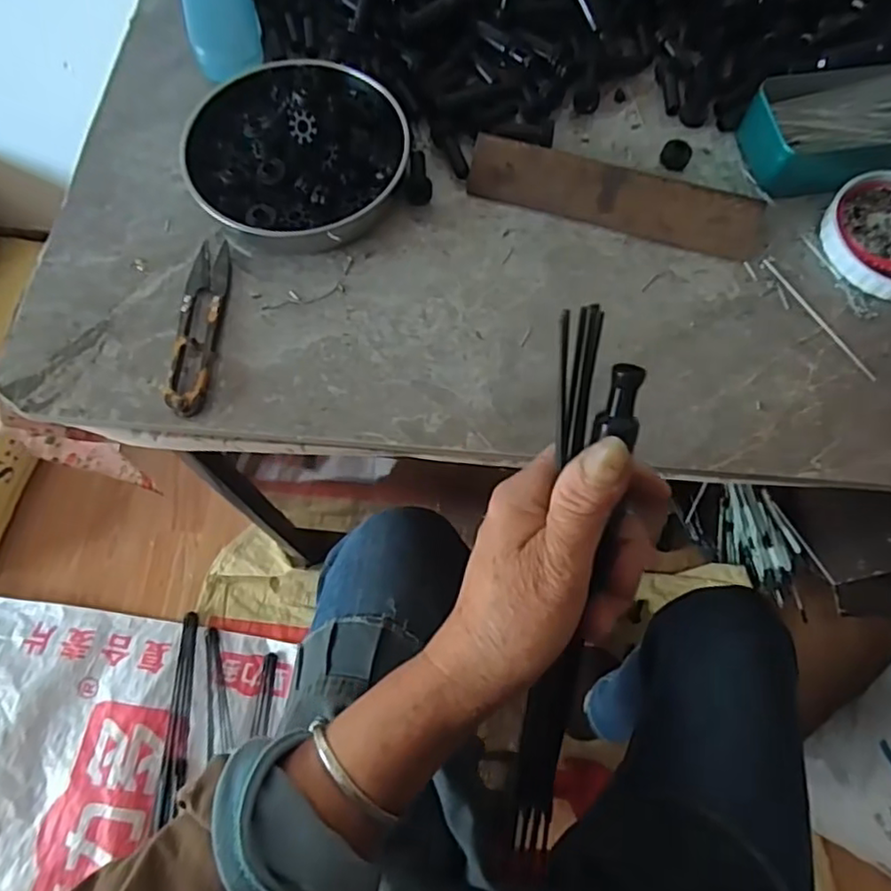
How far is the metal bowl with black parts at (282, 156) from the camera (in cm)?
40.4
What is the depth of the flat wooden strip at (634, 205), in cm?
39.7
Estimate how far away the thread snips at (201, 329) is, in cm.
37.3
